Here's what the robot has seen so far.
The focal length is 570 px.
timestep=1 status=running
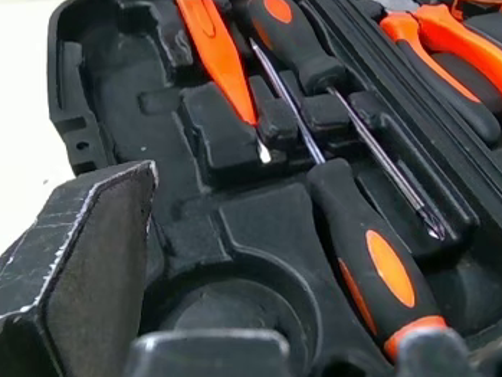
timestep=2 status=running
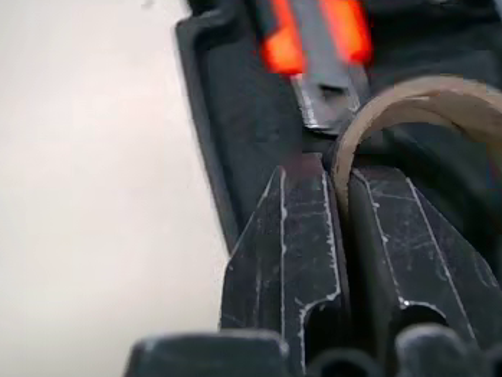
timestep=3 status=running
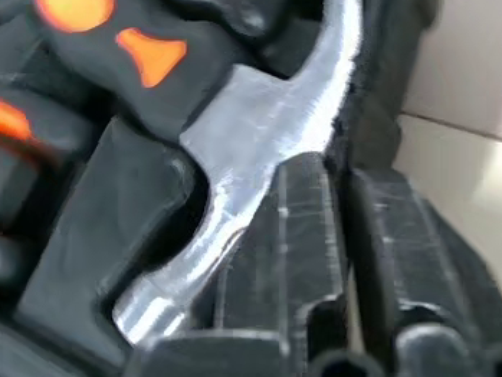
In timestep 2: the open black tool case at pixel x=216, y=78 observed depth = 15 cm
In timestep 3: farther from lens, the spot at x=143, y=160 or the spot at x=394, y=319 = the spot at x=143, y=160
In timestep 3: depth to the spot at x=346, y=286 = 7 cm
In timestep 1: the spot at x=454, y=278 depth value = 20 cm
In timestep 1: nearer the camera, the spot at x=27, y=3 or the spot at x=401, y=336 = the spot at x=401, y=336
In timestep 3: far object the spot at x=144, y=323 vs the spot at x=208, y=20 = the spot at x=208, y=20
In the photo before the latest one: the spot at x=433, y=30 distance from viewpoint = 16 cm
